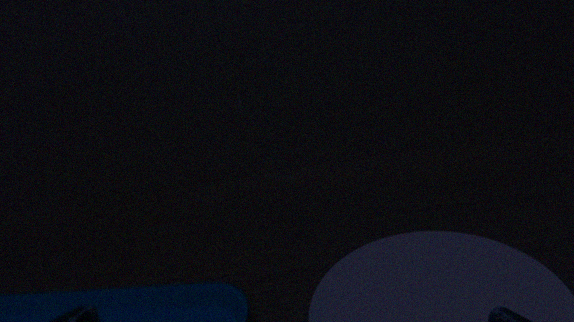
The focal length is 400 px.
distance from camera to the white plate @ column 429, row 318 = 304 mm.
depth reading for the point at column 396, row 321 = 309 mm.
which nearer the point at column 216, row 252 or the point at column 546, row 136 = The point at column 216, row 252.
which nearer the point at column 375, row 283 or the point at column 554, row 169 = The point at column 375, row 283.
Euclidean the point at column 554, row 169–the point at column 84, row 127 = 693 mm.
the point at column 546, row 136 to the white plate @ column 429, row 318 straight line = 396 mm.
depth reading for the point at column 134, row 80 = 626 mm.
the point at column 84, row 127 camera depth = 668 mm.
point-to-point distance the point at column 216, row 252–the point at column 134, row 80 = 323 mm.
